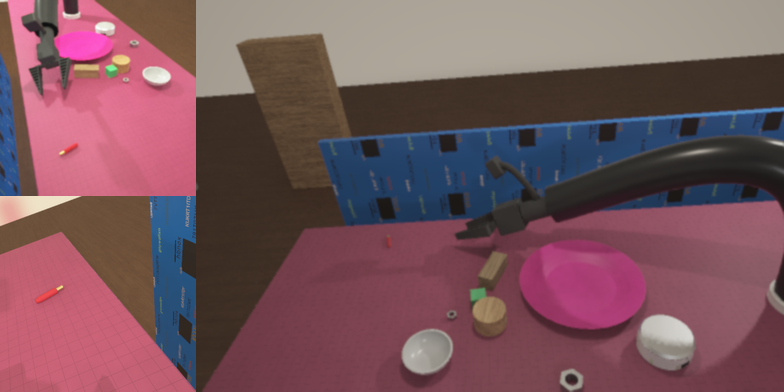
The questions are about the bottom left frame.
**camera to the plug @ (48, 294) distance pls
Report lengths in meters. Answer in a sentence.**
The plug @ (48, 294) appears at a camera distance of 0.288 meters.

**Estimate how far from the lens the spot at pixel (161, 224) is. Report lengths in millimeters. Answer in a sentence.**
The spot at pixel (161, 224) has a depth from the camera of 545 millimeters.

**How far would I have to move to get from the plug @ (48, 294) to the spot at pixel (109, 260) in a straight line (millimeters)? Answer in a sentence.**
As the crow flies, the plug @ (48, 294) to the spot at pixel (109, 260) is 1879 millimeters.

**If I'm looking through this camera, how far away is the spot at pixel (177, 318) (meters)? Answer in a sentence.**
The distance from the camera to the spot at pixel (177, 318) is 0.654 meters.

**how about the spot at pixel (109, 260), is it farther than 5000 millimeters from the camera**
No.

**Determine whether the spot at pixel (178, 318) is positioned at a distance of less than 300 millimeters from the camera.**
No.

